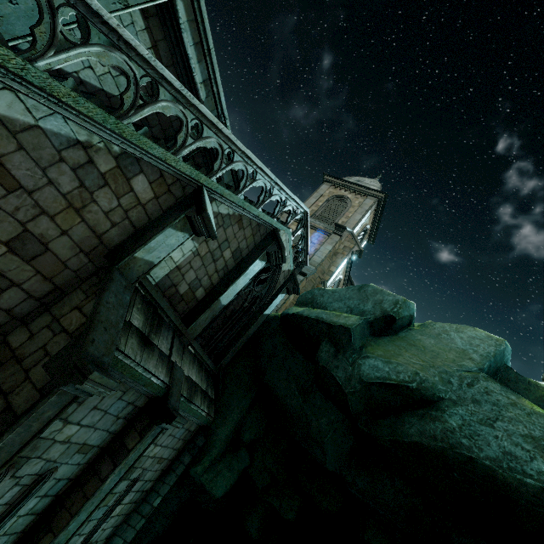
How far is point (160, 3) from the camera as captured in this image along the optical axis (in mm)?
6160

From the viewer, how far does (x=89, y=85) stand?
5820 millimetres

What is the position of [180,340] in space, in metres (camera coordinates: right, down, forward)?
(-2.50, 1.87, 7.43)

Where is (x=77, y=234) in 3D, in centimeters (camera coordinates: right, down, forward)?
(-325, -63, 455)

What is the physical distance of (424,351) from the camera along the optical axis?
7.18m

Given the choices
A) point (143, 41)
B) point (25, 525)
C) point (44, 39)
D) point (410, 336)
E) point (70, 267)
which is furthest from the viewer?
point (410, 336)

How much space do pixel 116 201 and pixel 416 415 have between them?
7.79 m

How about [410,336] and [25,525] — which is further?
[410,336]

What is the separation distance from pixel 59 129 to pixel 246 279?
5923 mm

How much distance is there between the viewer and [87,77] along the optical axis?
5742 mm

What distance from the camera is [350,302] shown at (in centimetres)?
900

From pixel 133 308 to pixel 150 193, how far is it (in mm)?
2253

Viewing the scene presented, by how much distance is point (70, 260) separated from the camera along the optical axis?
183 inches

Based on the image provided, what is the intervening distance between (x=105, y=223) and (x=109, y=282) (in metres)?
1.08

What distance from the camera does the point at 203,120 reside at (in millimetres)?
5371

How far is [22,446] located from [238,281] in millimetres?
5762

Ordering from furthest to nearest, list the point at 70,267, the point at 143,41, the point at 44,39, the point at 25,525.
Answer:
the point at 143,41 > the point at 25,525 > the point at 70,267 > the point at 44,39

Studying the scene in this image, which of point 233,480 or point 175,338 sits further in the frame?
point 233,480

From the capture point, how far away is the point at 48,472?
496cm

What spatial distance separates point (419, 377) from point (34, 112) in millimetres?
8468

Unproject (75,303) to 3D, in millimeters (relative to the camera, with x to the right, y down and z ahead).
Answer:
(-3287, 518, 4543)

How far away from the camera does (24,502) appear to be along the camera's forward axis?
16.0 feet

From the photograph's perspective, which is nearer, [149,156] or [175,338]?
[149,156]
